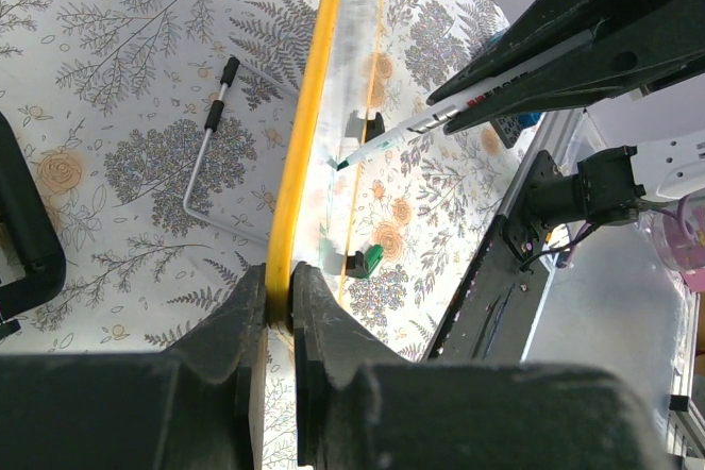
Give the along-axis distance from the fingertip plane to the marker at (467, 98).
The marker at (467, 98) is 0.098 metres ahead.
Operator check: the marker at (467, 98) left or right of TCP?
For the marker at (467, 98), it's right.
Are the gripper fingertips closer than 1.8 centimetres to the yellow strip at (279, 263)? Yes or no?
No.
